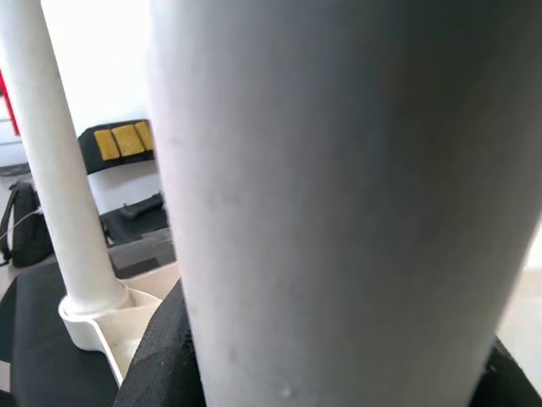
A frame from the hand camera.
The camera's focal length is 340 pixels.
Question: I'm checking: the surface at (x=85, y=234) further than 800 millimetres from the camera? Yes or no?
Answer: No

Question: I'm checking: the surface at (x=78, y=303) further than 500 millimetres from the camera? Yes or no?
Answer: No

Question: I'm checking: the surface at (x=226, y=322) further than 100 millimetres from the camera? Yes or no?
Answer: No

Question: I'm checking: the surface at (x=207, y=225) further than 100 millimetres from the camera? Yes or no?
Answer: No

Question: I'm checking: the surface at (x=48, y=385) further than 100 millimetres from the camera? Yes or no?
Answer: Yes

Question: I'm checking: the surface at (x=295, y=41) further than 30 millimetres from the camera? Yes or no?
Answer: Yes

